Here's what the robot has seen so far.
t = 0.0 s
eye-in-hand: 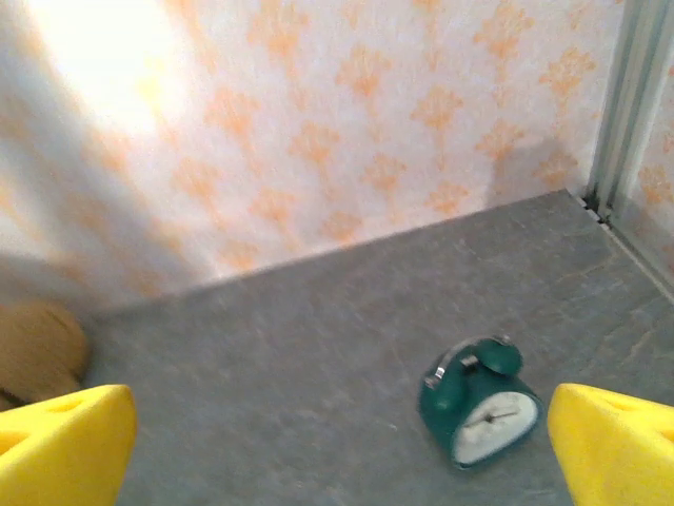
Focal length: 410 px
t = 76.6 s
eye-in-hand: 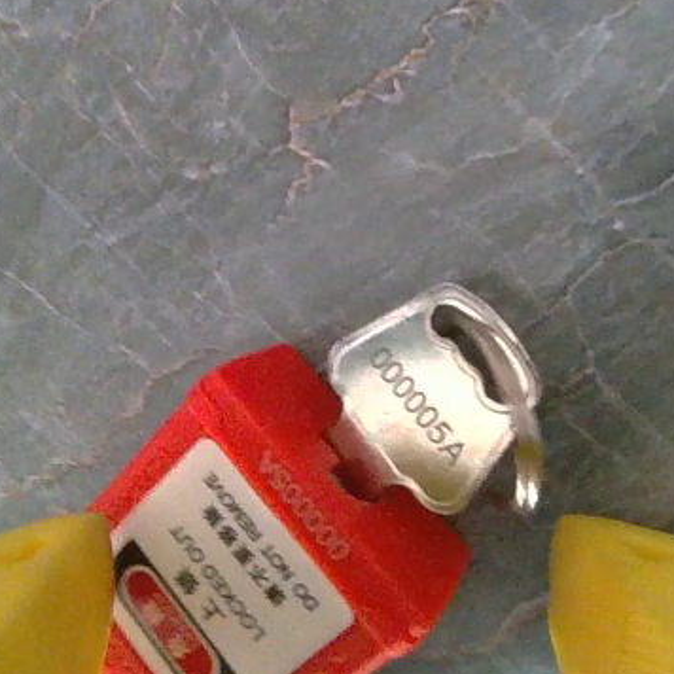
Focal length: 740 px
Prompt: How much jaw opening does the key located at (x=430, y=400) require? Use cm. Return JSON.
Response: {"answer_cm": 2.4}

